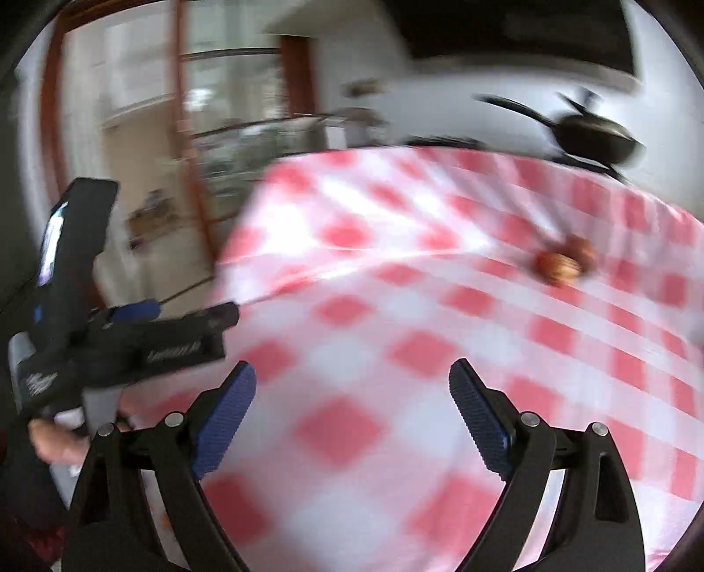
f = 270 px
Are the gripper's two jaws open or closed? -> Open
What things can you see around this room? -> Checked cloth, round reddish items, dark pan, black screen, glass-fronted cabinet, gripper, another handheld device
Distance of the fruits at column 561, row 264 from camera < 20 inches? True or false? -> true
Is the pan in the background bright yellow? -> No, the pan in the background is dark, close to black.
